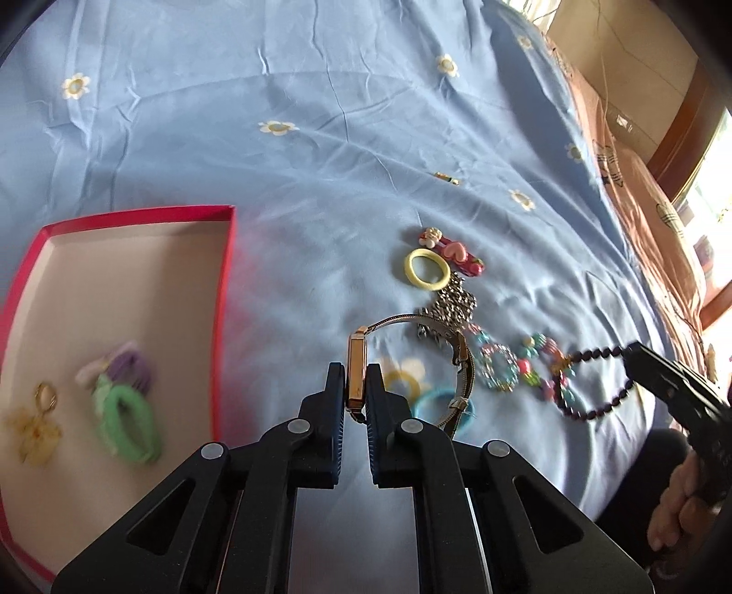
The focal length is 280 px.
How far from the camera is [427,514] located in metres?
0.05

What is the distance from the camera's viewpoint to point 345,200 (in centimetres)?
23.1

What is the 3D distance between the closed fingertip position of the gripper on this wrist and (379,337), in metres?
0.06

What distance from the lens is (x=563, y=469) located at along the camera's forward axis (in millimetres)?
137

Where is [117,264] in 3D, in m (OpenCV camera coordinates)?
(-0.185, -0.029, 0.163)

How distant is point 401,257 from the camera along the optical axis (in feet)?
0.71

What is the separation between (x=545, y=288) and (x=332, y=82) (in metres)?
0.38

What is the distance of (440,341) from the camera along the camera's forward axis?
0.621ft

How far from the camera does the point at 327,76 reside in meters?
0.31

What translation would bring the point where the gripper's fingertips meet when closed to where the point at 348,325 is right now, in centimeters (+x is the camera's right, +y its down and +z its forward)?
(-0.3, -1.9, 5.1)

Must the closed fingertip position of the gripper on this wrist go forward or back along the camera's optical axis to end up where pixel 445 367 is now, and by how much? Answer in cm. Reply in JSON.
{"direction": "forward", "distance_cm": 4.8}

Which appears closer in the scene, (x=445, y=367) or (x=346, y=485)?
(x=346, y=485)

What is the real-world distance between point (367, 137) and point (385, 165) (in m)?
0.07

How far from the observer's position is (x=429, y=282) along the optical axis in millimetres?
211

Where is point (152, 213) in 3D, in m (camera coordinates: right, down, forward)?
(-0.155, -0.068, 0.170)

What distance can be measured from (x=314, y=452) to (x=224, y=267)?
12.5 centimetres

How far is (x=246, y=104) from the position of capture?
28.4 centimetres

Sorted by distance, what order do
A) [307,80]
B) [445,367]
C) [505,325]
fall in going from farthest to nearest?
[307,80] → [505,325] → [445,367]

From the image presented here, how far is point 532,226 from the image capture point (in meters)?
0.27

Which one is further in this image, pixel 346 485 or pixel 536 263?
pixel 536 263

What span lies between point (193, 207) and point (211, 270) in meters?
0.05

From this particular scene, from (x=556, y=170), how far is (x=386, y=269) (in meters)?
0.50

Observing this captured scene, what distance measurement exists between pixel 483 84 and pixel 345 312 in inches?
21.42

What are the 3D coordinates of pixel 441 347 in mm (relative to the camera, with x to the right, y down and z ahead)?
(61, 32, 187)

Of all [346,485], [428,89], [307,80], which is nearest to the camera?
[346,485]

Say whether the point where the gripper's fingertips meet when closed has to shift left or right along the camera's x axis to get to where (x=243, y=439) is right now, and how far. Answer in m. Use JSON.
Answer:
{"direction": "left", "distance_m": 0.059}

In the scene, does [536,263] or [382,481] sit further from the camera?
[536,263]
